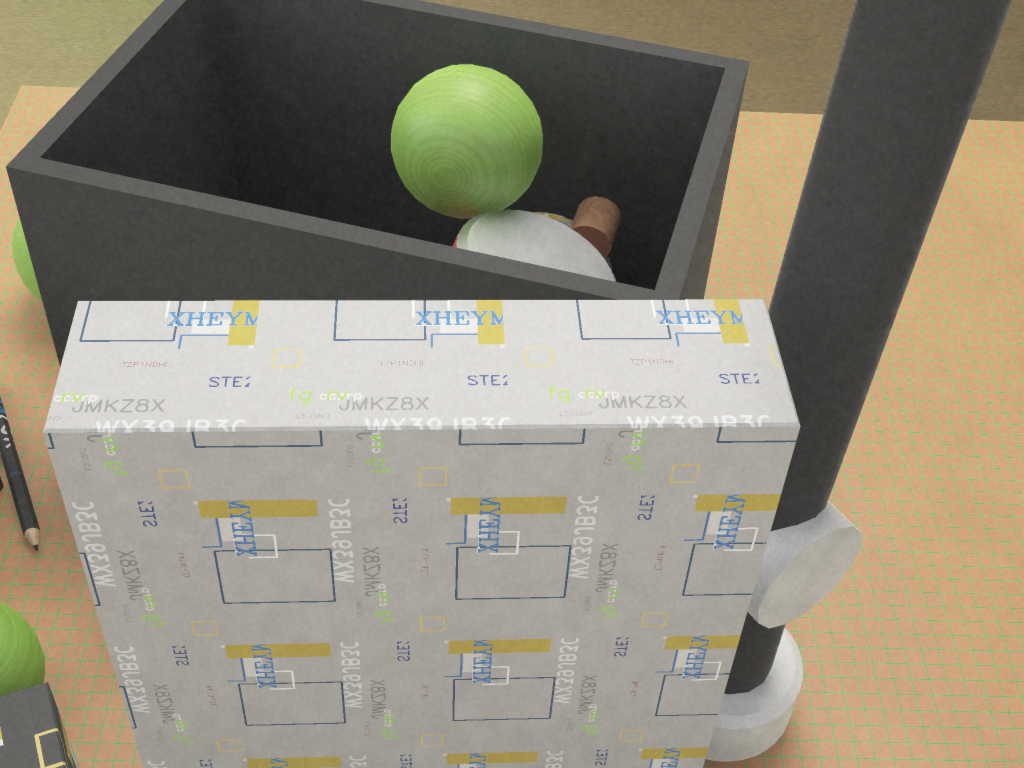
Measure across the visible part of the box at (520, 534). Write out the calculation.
Actual span ~ 20.3 cm
Endpoints: (73, 534), (768, 534)
Span in the image = 768 - 73 = 695 px
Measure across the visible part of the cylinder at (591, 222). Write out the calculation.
Actual span ~ 2.4 cm
Endpoints: (575, 216), (616, 232)
Span in the image = sqrt((616 - 575)**2 + (232 - 216)**2) = 44 px
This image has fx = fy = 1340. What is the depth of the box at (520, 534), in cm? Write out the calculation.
Distance = focal length * actual span / span in the image = 1340 * 20.3 / 695 = 39.1 cm
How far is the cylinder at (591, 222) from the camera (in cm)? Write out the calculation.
Distance = focal length * actual span / span in the image = 1340 * 2.4 / 44 = 73.1 cm
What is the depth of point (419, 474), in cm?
37.3
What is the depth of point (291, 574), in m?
0.40
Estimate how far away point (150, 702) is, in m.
0.45
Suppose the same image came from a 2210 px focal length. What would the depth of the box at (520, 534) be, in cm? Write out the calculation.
Distance = focal length * actual span / span in the image = 2210 * 20.3 / 695 = 64.6 cm
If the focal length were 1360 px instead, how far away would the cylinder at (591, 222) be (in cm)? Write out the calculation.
Distance = focal length * actual span / span in the image = 1360 * 2.4 / 44 = 74.2 cm
